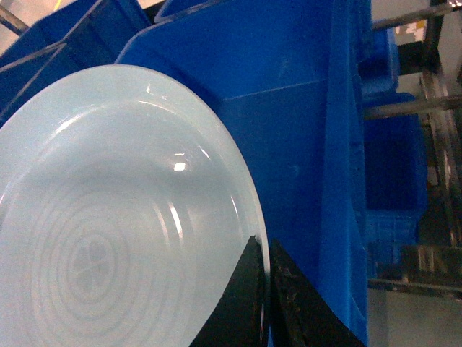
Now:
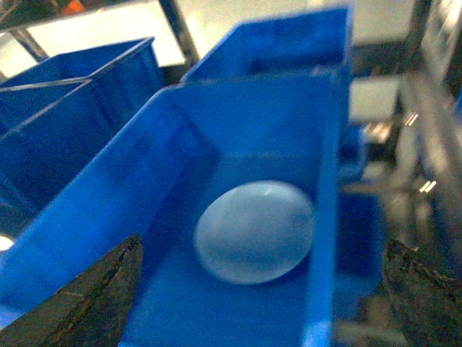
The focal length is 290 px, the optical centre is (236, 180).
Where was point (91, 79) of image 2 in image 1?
[66, 43]
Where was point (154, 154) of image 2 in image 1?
hidden
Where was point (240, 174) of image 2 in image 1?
[245, 118]
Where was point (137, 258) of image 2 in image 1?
on the gripper
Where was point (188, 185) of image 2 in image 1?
hidden
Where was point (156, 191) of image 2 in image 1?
hidden
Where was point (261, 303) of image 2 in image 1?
hidden
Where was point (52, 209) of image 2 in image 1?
hidden
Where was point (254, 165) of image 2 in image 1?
[259, 104]
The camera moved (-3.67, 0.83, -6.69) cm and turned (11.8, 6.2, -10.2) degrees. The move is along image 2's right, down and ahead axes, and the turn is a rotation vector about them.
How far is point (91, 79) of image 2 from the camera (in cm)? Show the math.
Same point in image 1: (66, 43)
Lens distortion: small
Corrected for the turn = (66, 43) rotated by (-11.8, -6.2, 10.2) degrees = (60, 75)
Disparity in x = 60 − 91 = -31 px
Pixels from centre = 60 − 236 = -176 px
Depth = (focal length × move right − pixels from centre × move ahead) ÷ disparity = (290 × (-3.67) − (-176) × (-6.69)) ÷ (-31) = (-1064.3 − 1177.44) ÷ (-31) = -2241.74 ÷ (-31) = 72.3 cm
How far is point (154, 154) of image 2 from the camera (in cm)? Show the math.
Same point in image 1: hidden, so can't triangulate
Depth by eye ≈ 52.0 cm
